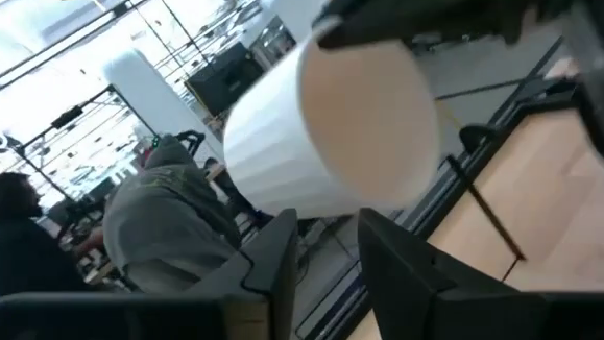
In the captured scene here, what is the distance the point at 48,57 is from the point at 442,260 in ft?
12.98

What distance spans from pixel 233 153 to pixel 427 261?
105 millimetres

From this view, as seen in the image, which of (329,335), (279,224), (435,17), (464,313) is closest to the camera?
(464,313)

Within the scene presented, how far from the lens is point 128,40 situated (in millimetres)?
3408

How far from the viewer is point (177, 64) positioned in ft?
11.94

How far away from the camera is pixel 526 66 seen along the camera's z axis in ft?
8.53

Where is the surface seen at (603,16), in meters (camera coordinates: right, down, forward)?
(0.088, -0.045, 0.099)

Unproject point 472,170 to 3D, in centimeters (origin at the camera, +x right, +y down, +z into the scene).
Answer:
(27.6, 0.1, 55.0)

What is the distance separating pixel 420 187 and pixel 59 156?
364.5 cm

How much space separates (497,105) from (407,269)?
2.80 m

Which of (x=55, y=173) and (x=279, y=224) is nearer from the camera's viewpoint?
(x=279, y=224)

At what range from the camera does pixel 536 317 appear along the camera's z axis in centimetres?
3.7

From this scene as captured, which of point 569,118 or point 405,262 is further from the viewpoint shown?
point 569,118

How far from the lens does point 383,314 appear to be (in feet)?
0.28

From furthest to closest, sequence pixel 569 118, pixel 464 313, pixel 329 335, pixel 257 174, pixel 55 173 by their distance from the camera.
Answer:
pixel 55 173 > pixel 569 118 > pixel 329 335 > pixel 257 174 > pixel 464 313

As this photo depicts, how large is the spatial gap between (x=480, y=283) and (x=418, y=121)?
0.375 feet

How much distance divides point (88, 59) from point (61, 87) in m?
0.36

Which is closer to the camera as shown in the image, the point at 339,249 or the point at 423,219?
the point at 423,219

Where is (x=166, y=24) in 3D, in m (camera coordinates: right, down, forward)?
(-1.444, -1.549, 3.541)

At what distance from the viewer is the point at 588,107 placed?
0.407ft

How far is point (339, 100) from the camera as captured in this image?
165 mm

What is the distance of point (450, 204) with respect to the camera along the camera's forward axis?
528 millimetres

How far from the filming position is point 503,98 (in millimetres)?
2477
